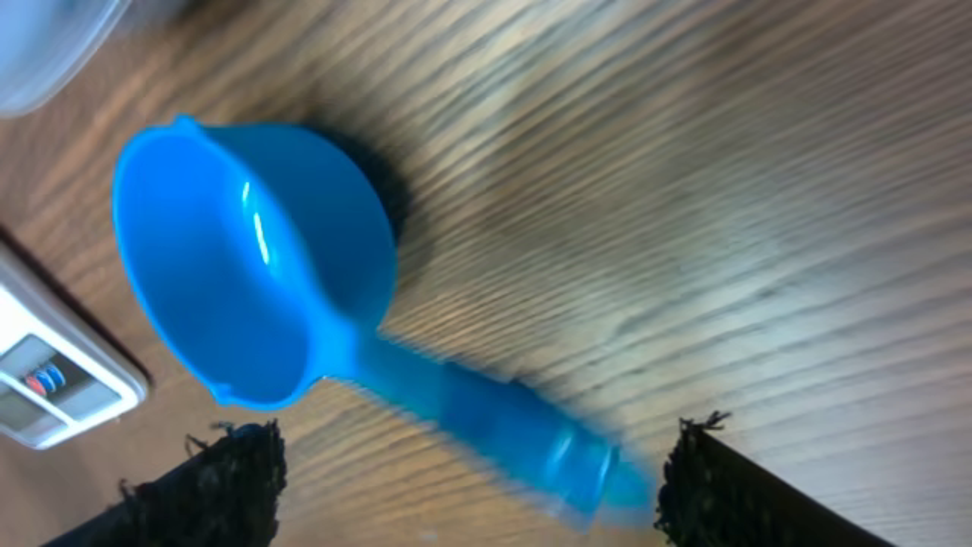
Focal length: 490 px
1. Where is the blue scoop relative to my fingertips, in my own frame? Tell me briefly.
Approximately 81 mm left, 12 mm up and 93 mm forward.
